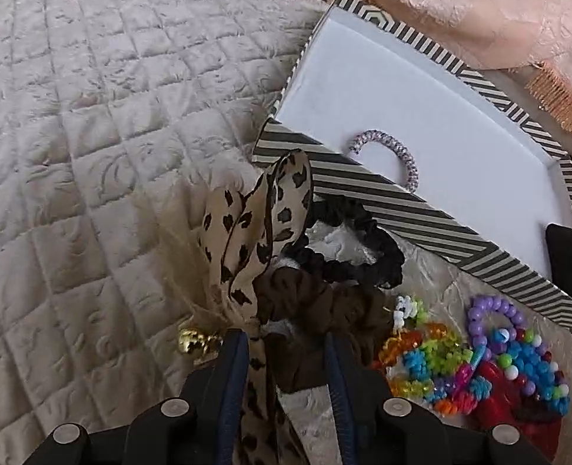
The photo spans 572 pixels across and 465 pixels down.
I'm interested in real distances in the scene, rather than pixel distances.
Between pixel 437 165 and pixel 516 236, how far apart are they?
98 millimetres

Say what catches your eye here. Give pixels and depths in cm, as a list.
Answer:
- leopard-print bow (256,228): 14.0 cm
- brown scrunchie (318,316): 14.9 cm

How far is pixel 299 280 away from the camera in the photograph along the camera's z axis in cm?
15.9

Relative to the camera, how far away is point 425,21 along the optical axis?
331mm

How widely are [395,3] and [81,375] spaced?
413mm

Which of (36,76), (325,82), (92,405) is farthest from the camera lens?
(325,82)

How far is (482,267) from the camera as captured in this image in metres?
0.212

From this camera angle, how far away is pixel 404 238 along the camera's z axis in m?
0.215

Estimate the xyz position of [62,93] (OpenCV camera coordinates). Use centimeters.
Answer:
(-13.8, -8.7, 18.2)

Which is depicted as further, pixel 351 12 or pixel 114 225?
pixel 351 12

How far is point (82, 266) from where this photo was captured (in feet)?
0.468

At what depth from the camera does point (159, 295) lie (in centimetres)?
15.0

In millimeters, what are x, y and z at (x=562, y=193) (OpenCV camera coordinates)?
(321, -48, 331)

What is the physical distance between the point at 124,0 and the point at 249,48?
127 millimetres

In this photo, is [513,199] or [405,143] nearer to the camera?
[405,143]

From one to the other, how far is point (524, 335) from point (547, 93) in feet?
1.184

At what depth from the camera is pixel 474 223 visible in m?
0.249

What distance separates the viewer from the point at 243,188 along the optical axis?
193 millimetres
